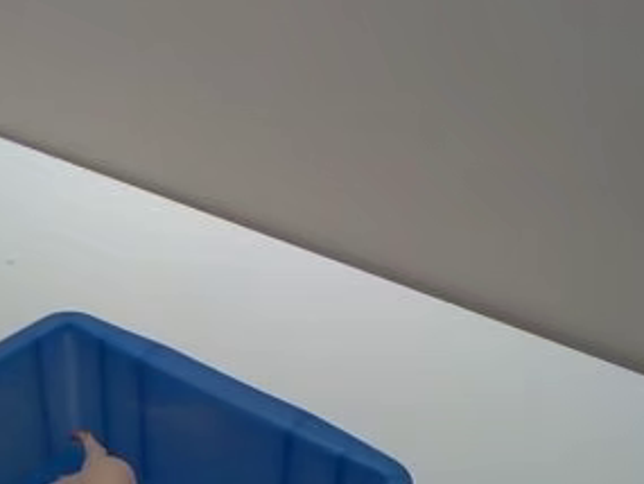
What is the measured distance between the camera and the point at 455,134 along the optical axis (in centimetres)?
53.2

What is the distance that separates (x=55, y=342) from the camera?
1.233ft

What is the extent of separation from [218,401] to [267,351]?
0.508 feet

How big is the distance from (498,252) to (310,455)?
0.828 feet

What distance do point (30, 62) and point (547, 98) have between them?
403 mm

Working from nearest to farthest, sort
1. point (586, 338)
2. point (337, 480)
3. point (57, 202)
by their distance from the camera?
point (337, 480)
point (586, 338)
point (57, 202)

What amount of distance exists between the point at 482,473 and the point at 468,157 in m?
0.193

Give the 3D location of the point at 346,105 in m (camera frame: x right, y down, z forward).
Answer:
(0.015, -0.083, 0.562)

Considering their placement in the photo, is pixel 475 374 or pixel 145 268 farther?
pixel 145 268

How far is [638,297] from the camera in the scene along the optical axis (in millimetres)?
507

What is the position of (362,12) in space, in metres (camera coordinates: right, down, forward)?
(0.023, -0.132, 0.535)

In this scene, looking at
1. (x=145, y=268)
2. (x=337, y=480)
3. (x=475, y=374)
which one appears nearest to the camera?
(x=337, y=480)

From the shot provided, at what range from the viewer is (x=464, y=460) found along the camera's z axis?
0.433 metres

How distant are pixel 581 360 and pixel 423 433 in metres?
0.122

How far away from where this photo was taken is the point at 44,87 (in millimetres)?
697

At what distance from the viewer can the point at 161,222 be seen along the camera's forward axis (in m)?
0.621

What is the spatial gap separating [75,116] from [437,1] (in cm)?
31.2

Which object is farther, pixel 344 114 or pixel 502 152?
pixel 344 114

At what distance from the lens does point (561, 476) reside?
42.8cm

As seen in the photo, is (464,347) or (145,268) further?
(145,268)

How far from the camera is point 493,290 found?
1.819 ft

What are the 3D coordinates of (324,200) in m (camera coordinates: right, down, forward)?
(0.001, -0.027, 0.597)

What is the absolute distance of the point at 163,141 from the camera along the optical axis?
65.2 centimetres
